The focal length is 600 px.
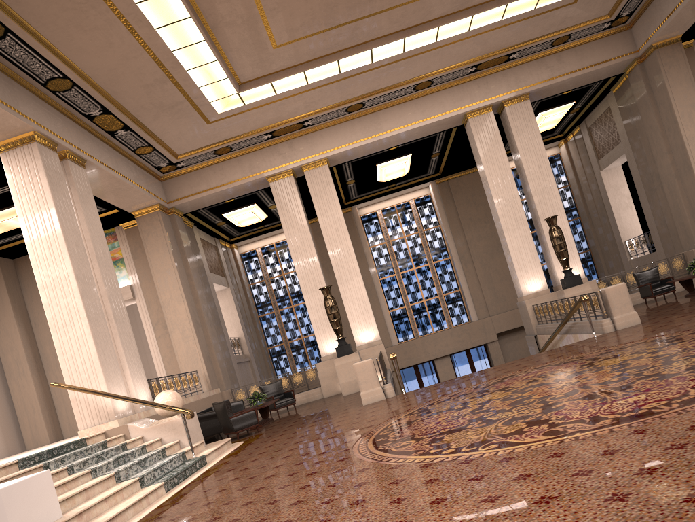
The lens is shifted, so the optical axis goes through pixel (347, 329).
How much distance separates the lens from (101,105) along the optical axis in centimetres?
1203

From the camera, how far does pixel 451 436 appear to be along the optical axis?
5.89 metres

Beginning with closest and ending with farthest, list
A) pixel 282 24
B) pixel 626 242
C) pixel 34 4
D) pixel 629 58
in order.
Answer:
1. pixel 34 4
2. pixel 282 24
3. pixel 629 58
4. pixel 626 242

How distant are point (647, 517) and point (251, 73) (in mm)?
12632

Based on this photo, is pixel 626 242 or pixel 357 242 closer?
pixel 626 242

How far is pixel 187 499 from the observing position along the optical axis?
22.4 feet

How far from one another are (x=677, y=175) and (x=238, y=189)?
12003mm

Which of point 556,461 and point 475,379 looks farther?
point 475,379

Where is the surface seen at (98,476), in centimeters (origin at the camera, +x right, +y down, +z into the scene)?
(-331, 194, 795)

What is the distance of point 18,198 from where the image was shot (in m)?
10.5

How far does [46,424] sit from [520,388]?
45.4ft

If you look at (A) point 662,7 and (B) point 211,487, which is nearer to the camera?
(B) point 211,487

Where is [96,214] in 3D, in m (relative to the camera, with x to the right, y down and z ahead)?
(-5.09, -2.33, 12.10)

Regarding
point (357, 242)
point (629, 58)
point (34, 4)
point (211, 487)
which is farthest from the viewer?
point (357, 242)

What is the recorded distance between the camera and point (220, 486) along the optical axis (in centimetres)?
698

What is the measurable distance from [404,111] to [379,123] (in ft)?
2.49

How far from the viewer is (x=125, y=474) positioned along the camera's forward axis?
319 inches

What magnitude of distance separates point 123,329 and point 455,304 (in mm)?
14792

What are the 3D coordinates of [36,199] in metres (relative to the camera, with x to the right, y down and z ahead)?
(-5.46, -2.29, 10.51)

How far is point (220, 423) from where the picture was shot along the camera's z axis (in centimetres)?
1214

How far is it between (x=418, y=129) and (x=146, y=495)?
12794 millimetres

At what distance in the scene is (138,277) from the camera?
17.0m

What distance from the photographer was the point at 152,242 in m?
16.3
